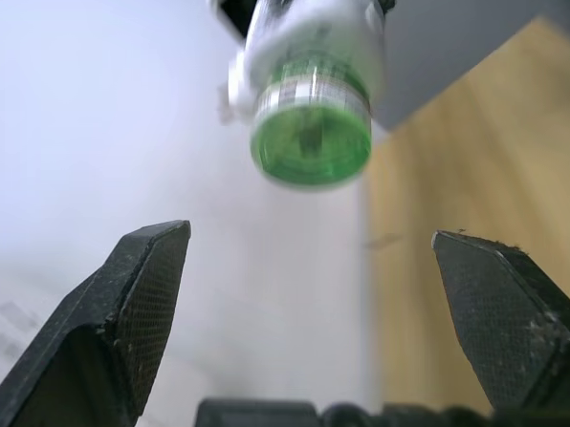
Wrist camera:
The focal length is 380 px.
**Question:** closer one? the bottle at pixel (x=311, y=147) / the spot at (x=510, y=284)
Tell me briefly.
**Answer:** The spot at (x=510, y=284), by the look of it.

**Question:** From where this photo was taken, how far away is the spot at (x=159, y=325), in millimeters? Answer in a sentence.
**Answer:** Its depth is about 79 mm.

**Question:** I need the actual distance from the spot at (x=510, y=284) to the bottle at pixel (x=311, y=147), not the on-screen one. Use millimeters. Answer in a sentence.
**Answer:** My estimate is 78 mm.

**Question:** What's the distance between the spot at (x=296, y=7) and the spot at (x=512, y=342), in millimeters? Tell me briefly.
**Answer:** Approximately 116 mm.

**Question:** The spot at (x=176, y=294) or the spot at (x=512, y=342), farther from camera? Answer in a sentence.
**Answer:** The spot at (x=176, y=294) is the more distant one.

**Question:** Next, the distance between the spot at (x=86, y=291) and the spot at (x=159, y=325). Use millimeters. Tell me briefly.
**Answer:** About 19 mm apart.

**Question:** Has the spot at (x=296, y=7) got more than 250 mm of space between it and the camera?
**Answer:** No

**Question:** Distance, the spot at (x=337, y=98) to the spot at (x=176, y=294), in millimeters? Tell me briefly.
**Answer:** approx 75 mm

